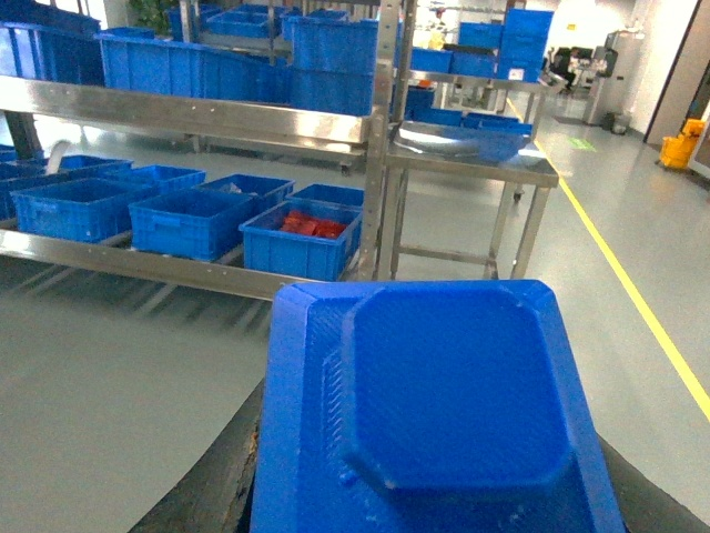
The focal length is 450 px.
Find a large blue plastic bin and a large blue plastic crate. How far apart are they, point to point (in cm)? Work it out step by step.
Large blue plastic bin: pixel (36, 52), depth ~ 132.1 cm
Large blue plastic crate: pixel (272, 250), depth ~ 150.7 cm
Difference in the image plane ~ 87.4 cm
Depth difference = 150.7 - 132.1 = 18.6 cm
Distance = sqrt(difference in the image plane**2 + depth difference**2) = sqrt(87.4**2 + 18.6**2) = 89.4 cm
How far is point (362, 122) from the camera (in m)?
1.235
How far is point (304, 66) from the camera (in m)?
1.662
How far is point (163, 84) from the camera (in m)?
1.337
